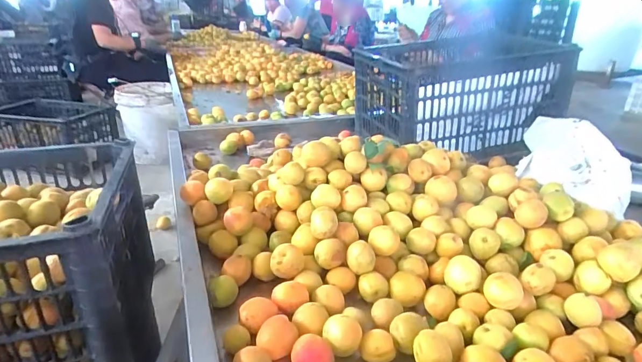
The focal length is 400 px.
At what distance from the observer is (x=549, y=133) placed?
2.884 ft

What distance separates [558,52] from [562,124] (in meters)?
0.217

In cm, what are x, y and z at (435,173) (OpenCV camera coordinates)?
(20.5, -1.4, 71.0)

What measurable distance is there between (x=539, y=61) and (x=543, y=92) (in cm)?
8.6

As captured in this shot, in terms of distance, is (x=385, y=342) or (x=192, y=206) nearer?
(x=385, y=342)

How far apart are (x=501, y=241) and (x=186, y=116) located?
1.032 meters

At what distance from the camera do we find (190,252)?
573mm

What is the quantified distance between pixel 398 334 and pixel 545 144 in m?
0.612

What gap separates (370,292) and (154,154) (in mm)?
1722

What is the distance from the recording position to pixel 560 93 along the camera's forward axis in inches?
40.05

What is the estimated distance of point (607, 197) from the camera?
76.7cm

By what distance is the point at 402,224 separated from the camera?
639 millimetres

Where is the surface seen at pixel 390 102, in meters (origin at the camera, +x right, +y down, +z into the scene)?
(0.204, -0.231, 1.162)

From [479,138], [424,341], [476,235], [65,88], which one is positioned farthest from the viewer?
[65,88]

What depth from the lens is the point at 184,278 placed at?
531mm

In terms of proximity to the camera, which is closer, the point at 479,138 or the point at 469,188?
the point at 469,188

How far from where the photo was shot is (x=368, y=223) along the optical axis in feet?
2.059

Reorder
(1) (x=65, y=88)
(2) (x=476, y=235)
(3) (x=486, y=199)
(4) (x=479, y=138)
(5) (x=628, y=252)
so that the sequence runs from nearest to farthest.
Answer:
1. (5) (x=628, y=252)
2. (2) (x=476, y=235)
3. (3) (x=486, y=199)
4. (4) (x=479, y=138)
5. (1) (x=65, y=88)

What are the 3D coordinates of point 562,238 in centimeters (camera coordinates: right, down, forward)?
(36.6, 8.8, 60.1)

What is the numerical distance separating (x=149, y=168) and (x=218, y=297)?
160.4cm

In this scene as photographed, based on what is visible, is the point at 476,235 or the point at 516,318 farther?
the point at 476,235

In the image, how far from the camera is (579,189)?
76.7cm

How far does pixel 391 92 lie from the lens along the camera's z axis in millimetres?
1145
